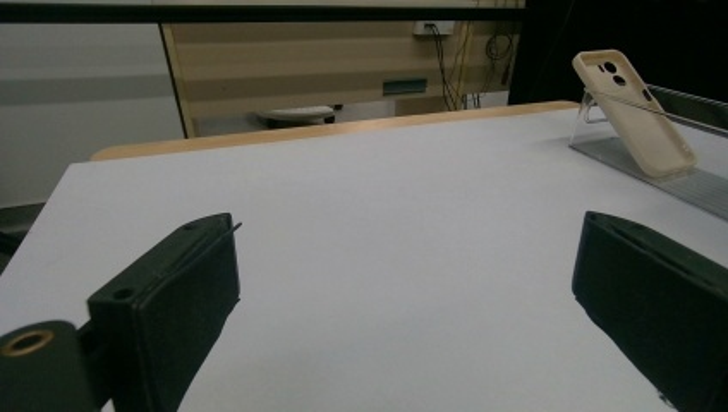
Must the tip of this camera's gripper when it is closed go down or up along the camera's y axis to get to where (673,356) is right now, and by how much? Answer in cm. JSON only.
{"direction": "down", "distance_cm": 2.1}

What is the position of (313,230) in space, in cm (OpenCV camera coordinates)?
(-4.1, 2.0, 29.9)

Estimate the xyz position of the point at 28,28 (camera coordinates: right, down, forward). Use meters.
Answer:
(-0.974, -0.514, 1.073)

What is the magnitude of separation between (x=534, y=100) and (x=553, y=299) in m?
1.49

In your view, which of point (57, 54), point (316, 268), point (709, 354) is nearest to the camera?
point (709, 354)

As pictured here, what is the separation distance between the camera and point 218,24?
1.25 meters

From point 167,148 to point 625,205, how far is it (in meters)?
0.52

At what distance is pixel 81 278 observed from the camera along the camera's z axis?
0.25m

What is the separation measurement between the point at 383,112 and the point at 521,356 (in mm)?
1717

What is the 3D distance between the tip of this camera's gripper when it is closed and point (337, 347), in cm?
11.9

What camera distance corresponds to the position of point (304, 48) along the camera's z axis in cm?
139.3

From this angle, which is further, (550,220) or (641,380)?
(550,220)

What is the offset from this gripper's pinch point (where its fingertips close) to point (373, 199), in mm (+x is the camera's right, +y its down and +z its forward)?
(-2, -13, 230)

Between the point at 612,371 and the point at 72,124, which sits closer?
the point at 612,371

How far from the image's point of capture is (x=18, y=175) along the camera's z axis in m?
1.24

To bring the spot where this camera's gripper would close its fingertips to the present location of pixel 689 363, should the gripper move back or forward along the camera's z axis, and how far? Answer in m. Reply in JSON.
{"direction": "back", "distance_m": 0.046}

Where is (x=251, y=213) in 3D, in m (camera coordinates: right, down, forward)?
(-0.096, 0.007, 0.317)

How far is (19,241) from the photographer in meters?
1.08

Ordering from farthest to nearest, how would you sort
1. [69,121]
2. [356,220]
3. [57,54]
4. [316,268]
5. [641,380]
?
1. [69,121]
2. [57,54]
3. [356,220]
4. [316,268]
5. [641,380]

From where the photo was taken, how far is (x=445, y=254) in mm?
277

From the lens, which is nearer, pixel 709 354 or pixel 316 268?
pixel 709 354

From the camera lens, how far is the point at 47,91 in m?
1.16

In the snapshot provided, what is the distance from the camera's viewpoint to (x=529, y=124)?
0.54m

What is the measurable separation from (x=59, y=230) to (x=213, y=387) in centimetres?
20.7

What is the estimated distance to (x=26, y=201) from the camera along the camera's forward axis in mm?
1292

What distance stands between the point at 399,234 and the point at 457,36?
1.53 metres

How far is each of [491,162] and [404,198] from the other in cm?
13.7
